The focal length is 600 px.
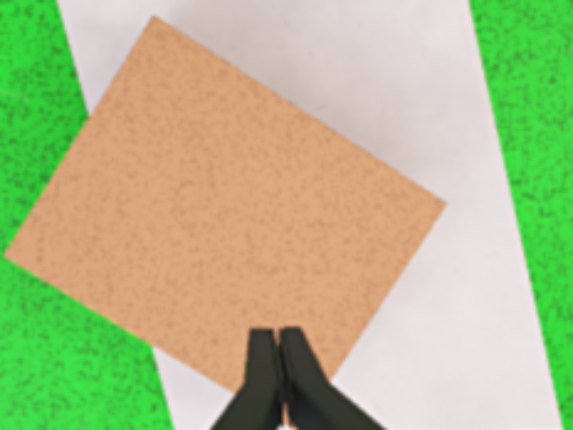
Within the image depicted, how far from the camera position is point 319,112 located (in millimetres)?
371

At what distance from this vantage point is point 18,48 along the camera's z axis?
1.130ft

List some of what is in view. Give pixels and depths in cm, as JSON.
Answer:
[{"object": "box", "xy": [221, 213], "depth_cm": 32.0}]

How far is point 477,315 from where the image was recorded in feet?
1.330

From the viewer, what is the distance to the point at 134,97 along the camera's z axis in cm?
30.4

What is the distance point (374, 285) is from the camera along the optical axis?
13.25 inches

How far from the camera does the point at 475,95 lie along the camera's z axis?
0.380 meters

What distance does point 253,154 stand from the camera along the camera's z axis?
31.7 centimetres
